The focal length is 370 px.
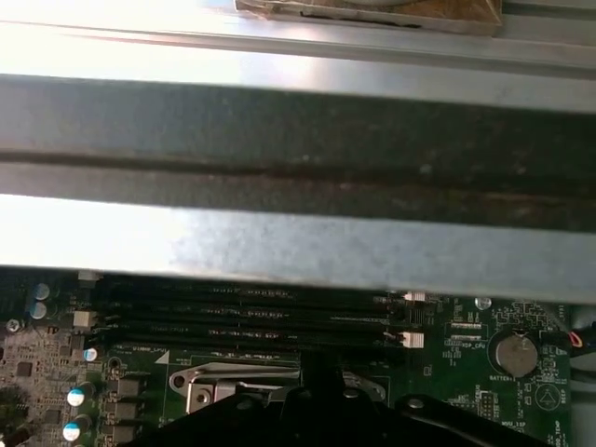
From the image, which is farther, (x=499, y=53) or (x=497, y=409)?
(x=499, y=53)

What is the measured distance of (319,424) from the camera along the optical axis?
9.2cm

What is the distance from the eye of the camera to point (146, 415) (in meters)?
0.173

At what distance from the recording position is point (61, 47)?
222 millimetres

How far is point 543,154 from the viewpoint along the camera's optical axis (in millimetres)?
35

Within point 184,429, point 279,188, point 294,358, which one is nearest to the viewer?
point 279,188

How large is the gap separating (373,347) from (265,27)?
19.4 cm

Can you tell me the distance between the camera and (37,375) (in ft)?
0.574

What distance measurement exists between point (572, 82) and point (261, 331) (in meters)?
0.238

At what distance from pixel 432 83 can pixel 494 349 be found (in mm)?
154

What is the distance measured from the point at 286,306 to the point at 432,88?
157 millimetres

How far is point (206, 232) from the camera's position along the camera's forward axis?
0.115 ft

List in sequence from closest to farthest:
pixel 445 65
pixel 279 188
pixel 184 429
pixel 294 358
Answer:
pixel 279 188 < pixel 184 429 < pixel 294 358 < pixel 445 65

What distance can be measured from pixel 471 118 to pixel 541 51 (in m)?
0.255

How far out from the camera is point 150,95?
35 mm

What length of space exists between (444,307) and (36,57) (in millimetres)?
274

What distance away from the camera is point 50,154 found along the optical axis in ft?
0.115

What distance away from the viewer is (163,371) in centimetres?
17.6

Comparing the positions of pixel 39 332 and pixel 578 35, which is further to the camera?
pixel 578 35

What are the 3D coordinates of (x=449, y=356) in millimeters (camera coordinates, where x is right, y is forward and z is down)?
(75, 179, 63)

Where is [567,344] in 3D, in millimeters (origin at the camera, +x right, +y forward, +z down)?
(134, 180, 57)

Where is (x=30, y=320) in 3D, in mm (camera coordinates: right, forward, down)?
(-129, 178, 45)

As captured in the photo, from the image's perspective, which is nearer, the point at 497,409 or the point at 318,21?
the point at 497,409
